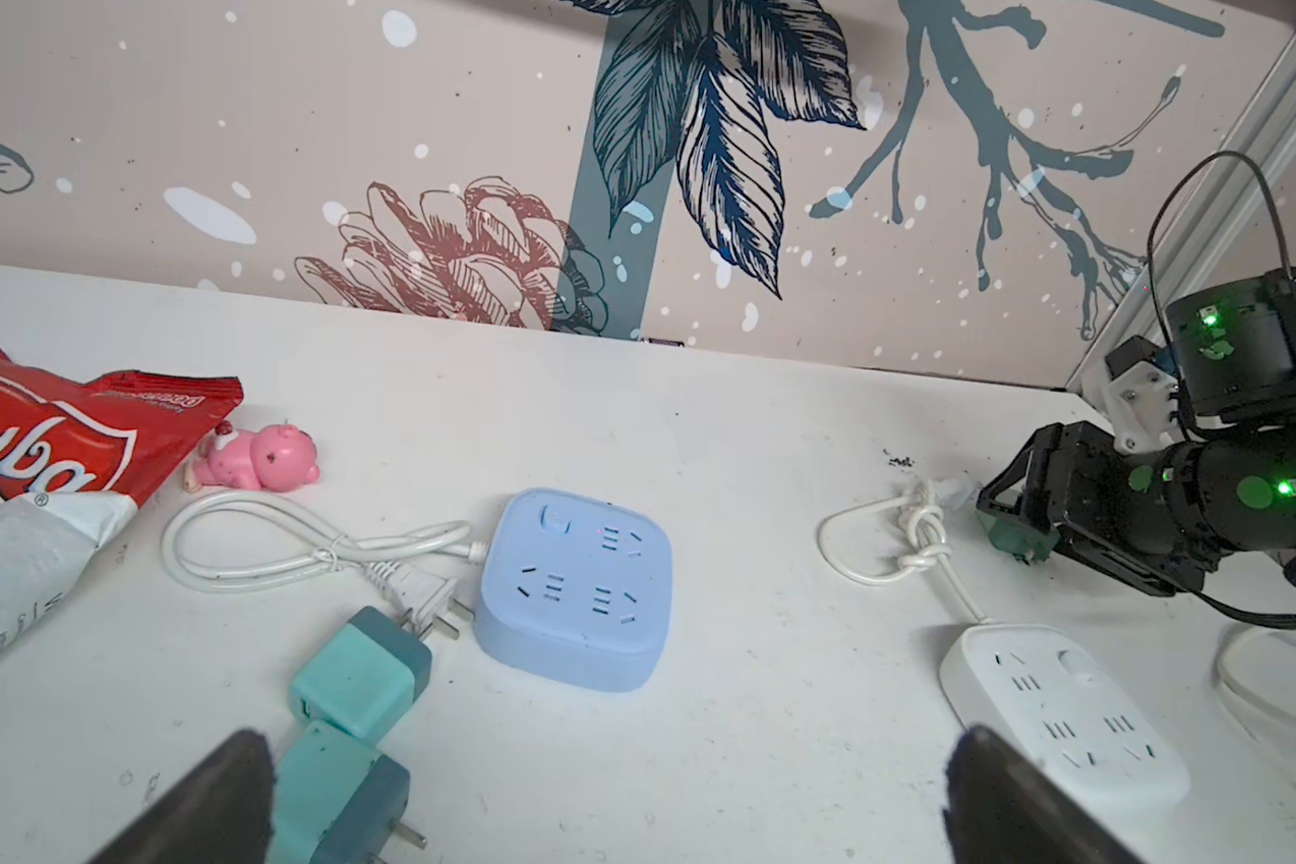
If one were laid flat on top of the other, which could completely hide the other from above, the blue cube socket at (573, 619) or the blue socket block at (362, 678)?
the blue cube socket
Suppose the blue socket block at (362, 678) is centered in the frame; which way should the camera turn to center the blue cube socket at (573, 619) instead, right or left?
right
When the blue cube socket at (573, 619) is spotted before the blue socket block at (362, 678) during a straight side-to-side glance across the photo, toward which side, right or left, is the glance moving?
left
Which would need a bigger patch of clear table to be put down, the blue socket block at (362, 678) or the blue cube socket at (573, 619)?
the blue cube socket
